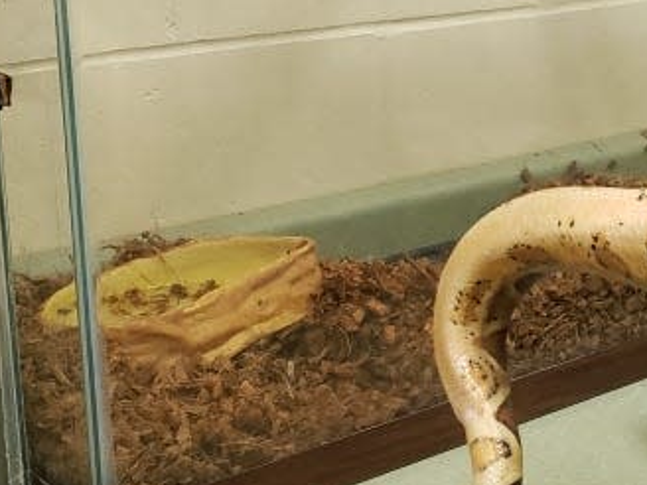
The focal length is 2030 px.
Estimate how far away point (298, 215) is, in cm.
141.6
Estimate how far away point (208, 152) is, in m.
1.395
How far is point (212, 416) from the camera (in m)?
1.233
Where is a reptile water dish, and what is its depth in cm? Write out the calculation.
Position in the image: (200, 296)
Endpoints: (44, 322), (320, 275)
Apparent size = √((320 − 44)² + (322 − 275)²) = 280 px
Actual size ≈ 18.1 cm
Distance = focal length × actual size / apparent size = 2030 × 18.1 / 280 = 131.2 cm
